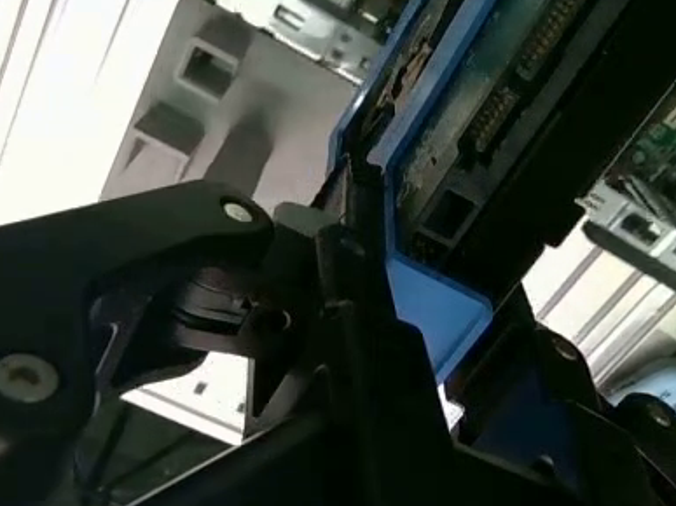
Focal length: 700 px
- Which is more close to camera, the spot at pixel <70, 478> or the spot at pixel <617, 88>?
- the spot at pixel <70, 478>
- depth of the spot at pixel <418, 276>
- 4.7 in
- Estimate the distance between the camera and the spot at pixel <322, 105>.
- 18.1 in
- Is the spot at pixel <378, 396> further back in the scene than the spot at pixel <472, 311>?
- nope
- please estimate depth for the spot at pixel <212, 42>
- 16.0 in
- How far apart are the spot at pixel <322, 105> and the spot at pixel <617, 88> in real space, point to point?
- 14.2 in
